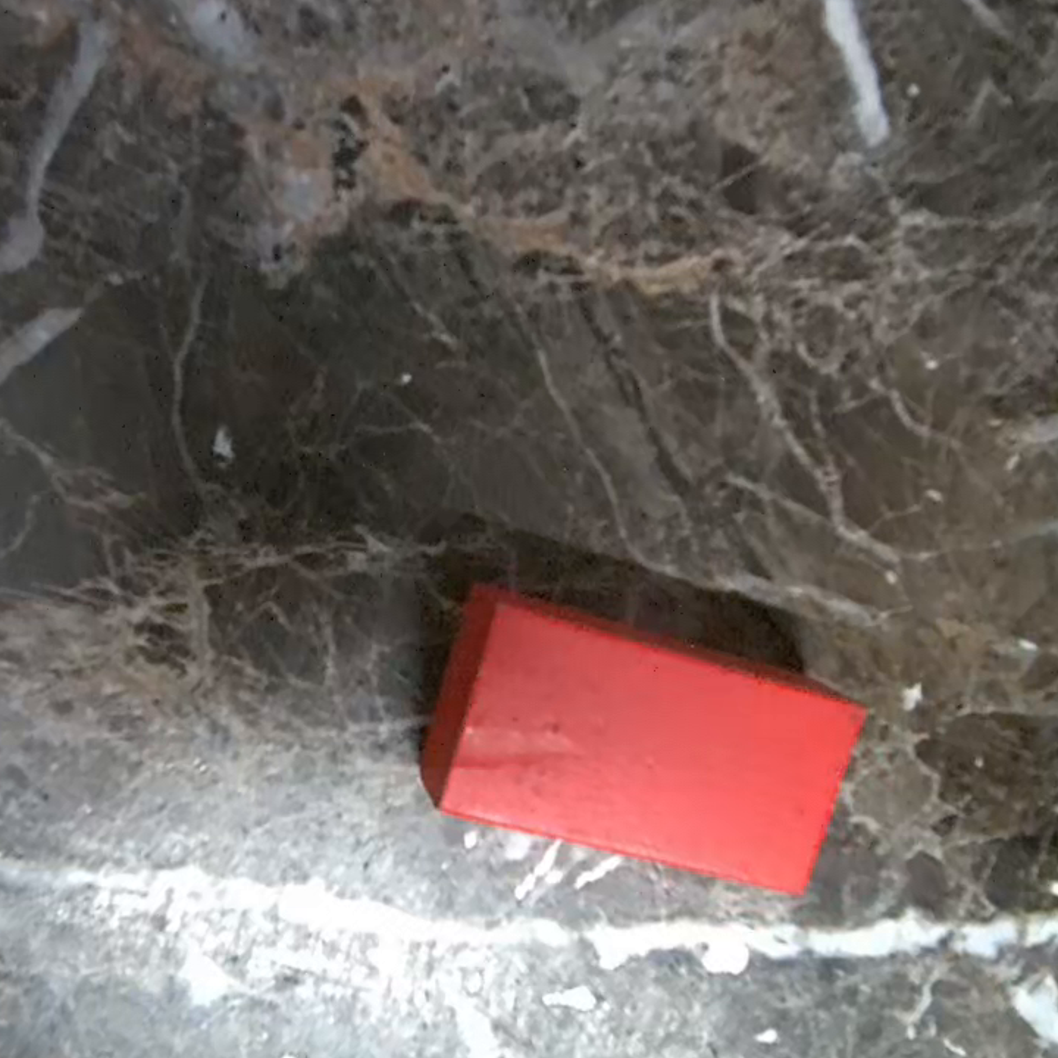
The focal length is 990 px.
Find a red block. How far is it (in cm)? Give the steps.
Location: (639, 736)
Endpoints: (606, 852), (670, 641)
Apparent span = sqrt((670 - 606)^2 + (852 - 641)^2) = 220 px
True span: about 3.0 cm
Depth = focal length * true span / apparent span = 990 * 3.0 / 220 = 13.5 cm
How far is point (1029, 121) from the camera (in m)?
0.152
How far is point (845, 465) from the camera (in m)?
0.156
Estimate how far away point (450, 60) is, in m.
0.136
